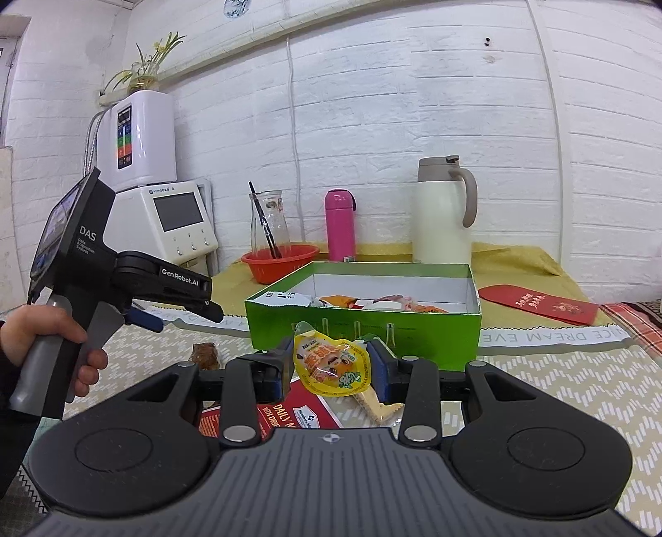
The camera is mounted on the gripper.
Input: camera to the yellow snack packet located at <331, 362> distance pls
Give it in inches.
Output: 5.0 in
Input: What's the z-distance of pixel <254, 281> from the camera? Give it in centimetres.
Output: 72.0 cm
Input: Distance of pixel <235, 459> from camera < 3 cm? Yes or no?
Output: No
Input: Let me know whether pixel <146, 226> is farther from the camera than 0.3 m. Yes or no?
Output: Yes
